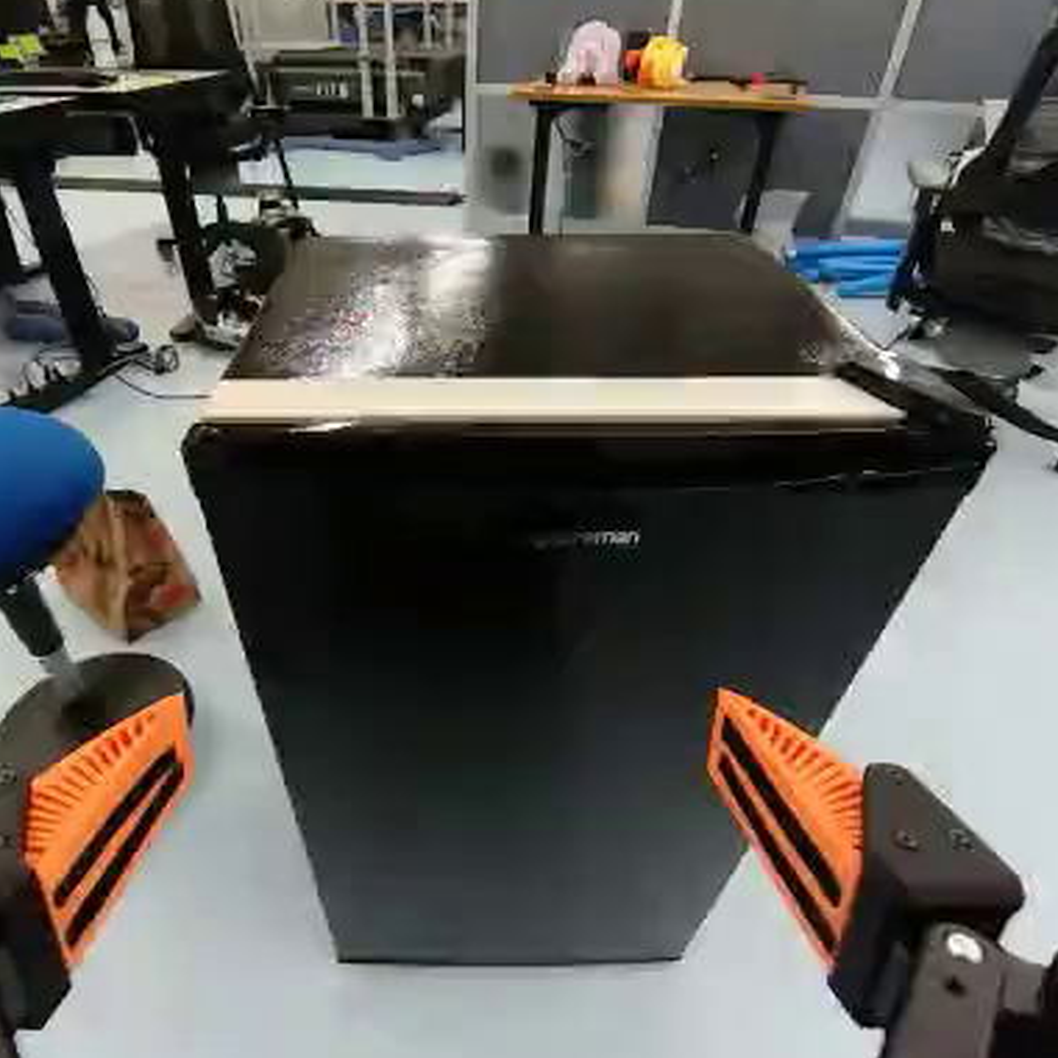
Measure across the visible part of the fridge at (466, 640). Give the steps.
True size ≈ 78.3 cm
Edge pixels: (315, 882), (719, 235)
Size in the image = sqrt((719 - 315)^2 + (882 - 235)^2) = 763 px
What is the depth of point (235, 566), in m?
0.429
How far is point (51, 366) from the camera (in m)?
2.032
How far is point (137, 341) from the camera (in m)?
2.383
